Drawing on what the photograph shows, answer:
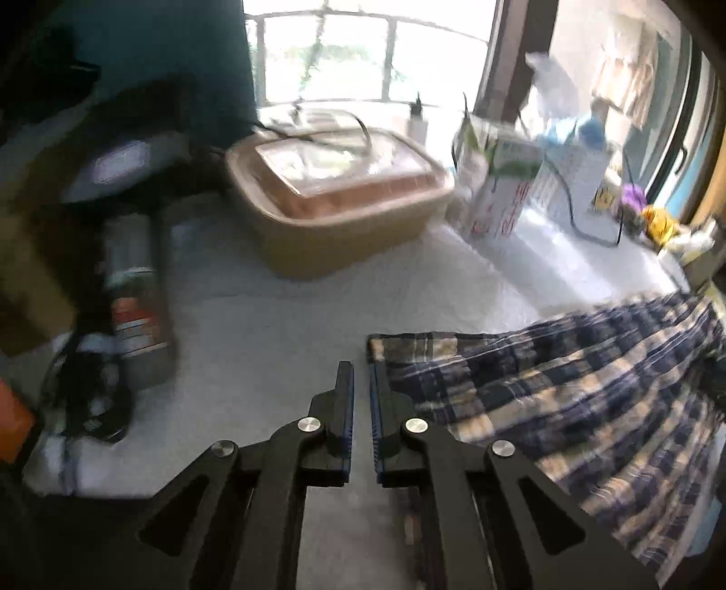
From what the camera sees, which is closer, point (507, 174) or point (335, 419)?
point (335, 419)

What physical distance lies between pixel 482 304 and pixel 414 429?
5.71 inches

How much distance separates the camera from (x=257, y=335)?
162mm

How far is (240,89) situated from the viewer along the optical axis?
6.51 inches

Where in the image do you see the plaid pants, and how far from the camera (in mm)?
(545, 400), 130 mm

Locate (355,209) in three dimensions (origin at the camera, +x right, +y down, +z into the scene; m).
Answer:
(-0.003, -0.052, 0.156)

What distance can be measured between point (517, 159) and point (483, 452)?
0.216 m

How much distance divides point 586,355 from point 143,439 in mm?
294

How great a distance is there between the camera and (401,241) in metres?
0.220

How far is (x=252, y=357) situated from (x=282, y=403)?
0.033m

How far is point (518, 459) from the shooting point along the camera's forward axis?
0.190ft

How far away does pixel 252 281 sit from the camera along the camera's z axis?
0.186 m

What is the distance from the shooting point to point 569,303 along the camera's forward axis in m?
0.203

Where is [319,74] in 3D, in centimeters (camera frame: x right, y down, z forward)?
(-24.9, -136.9, 126.8)

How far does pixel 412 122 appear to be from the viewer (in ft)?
0.780

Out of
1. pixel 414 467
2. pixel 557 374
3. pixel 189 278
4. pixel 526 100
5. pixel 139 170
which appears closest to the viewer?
pixel 414 467

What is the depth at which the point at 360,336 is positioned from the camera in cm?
16.9

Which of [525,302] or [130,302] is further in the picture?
[525,302]
